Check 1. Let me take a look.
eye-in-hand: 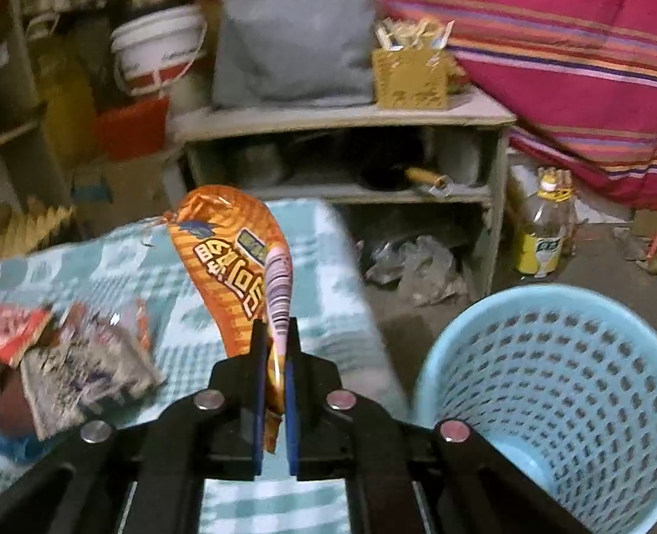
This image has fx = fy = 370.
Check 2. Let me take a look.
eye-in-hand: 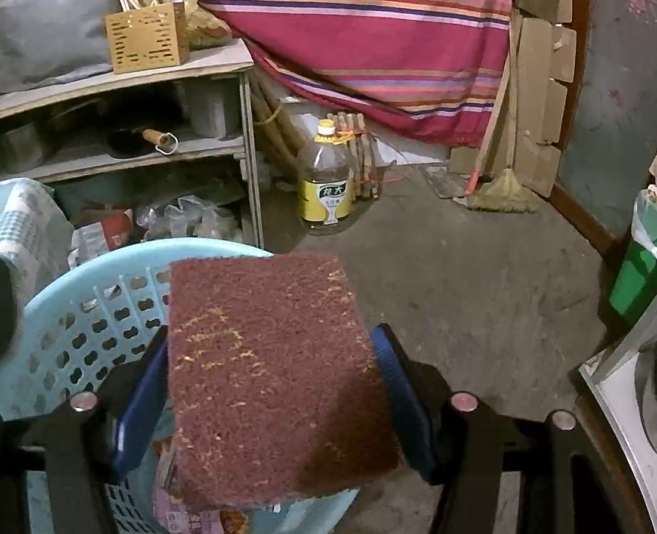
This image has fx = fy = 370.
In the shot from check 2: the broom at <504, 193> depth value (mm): 1272
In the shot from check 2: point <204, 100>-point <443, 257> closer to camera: point <204, 100>
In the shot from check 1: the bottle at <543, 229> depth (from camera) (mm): 961
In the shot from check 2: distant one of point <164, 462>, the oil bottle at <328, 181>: oil bottle at <328, 181>
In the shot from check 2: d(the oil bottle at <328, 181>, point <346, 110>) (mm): 314
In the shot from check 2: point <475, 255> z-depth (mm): 1100
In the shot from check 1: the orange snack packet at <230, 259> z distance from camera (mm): 138
